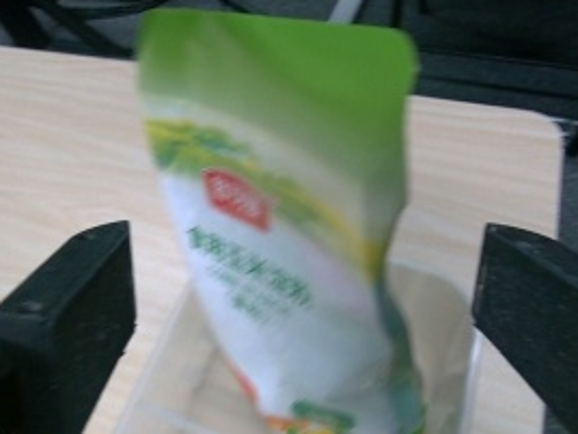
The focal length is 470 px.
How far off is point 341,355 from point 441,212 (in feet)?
0.600

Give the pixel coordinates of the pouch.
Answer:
[292,245]

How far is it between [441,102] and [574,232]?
781 millimetres

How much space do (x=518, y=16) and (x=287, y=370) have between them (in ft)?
4.778

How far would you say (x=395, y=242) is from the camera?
1.037ft

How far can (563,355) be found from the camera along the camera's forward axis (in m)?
0.076

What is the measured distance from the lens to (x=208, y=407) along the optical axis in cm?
27.2

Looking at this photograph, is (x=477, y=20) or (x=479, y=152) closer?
(x=479, y=152)

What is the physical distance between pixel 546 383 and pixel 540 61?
4.487 ft

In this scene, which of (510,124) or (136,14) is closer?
(510,124)

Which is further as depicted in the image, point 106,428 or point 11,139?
point 11,139

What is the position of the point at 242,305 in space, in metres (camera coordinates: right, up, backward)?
(-0.019, -0.035, -0.184)

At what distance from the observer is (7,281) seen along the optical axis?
33.4 centimetres

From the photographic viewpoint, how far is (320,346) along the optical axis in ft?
0.564

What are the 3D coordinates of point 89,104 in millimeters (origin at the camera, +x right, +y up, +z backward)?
(-187, 105, -428)

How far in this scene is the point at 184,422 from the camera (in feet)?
0.850

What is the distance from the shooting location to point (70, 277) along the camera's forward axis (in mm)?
71

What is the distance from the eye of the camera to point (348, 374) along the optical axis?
0.571 feet
